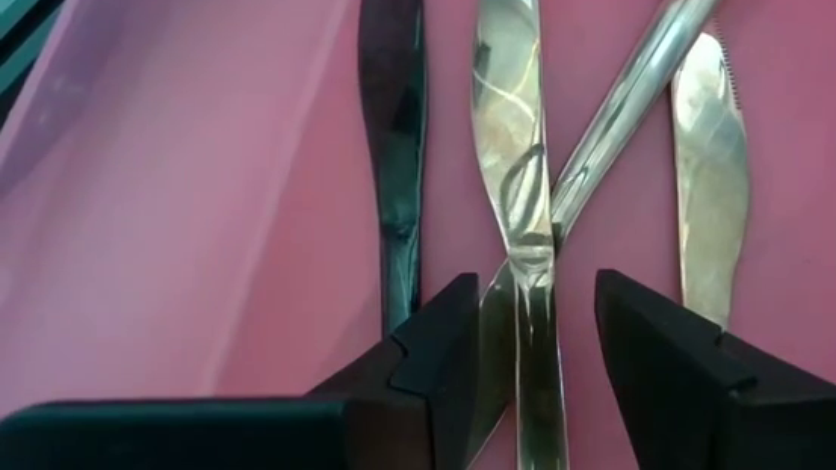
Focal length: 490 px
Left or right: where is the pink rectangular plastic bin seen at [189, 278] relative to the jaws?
left
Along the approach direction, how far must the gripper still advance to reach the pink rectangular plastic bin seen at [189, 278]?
about 1.5cm
